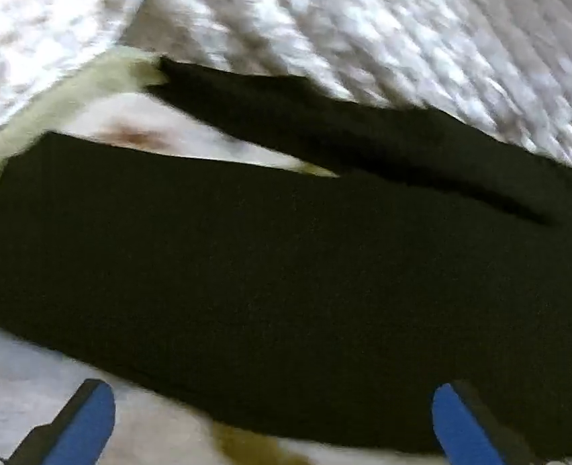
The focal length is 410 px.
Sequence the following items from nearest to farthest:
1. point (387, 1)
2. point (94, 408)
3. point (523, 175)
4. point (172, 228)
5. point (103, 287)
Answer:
point (94, 408) < point (103, 287) < point (172, 228) < point (523, 175) < point (387, 1)

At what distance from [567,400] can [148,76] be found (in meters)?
0.42

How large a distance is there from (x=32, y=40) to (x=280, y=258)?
0.29 m

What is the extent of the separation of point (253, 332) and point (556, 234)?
9.84 inches

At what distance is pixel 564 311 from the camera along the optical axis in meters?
0.20

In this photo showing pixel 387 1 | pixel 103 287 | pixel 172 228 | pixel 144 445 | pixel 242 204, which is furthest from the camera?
pixel 387 1

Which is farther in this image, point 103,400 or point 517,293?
point 517,293

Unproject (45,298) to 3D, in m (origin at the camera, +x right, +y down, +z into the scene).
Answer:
(-0.103, 0.027, 0.155)

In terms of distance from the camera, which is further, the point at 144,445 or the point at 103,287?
the point at 103,287

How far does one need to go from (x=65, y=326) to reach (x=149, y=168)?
0.12 metres

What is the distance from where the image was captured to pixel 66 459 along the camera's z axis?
74mm

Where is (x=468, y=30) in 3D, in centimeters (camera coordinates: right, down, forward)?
(21.3, -23.8, 40.9)

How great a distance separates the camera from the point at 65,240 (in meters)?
0.18

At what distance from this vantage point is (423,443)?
0.454ft

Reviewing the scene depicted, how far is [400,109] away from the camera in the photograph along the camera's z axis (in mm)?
412

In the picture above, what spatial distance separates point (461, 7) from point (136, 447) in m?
0.51

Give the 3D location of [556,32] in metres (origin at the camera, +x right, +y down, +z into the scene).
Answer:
(0.327, -0.248, 0.379)

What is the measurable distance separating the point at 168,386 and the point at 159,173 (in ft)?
0.46

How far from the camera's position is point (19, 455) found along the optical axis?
65 millimetres

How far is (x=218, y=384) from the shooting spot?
14.5 cm

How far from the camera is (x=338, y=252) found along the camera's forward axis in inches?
8.47

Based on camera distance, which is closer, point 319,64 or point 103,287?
point 103,287

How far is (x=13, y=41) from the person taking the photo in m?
0.25
